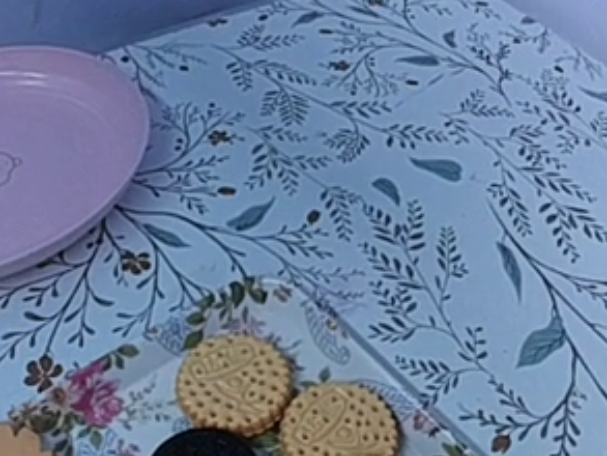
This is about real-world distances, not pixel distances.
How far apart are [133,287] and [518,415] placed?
0.190 m

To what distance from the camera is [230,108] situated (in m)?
0.438

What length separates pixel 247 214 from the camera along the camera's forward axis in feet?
1.225

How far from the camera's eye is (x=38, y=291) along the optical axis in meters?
0.329

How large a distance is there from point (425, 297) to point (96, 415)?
0.165 meters

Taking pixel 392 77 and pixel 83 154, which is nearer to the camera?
pixel 83 154

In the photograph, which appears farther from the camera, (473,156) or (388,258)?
(473,156)

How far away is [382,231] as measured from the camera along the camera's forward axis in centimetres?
37.1

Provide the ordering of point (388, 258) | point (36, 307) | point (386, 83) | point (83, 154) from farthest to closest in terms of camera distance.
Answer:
point (386, 83) → point (83, 154) → point (388, 258) → point (36, 307)

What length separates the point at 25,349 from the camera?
305 millimetres

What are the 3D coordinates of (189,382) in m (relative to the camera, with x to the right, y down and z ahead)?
(-0.047, 0.063, 0.284)

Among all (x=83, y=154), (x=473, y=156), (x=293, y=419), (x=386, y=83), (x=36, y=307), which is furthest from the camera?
(x=386, y=83)

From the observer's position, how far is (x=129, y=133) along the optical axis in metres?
0.383

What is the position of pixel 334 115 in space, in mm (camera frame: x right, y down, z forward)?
(19, -71, 440)

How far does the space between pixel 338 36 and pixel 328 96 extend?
3.18 inches

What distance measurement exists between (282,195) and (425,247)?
0.082 m

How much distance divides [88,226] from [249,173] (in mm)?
104

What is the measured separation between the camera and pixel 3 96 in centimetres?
42.3

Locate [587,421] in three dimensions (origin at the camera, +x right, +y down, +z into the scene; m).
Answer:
(0.129, 0.087, 0.294)

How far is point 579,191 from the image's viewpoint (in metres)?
0.404

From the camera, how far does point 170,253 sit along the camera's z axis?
35.1cm

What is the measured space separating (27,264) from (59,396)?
0.076 metres

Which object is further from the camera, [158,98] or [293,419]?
[158,98]
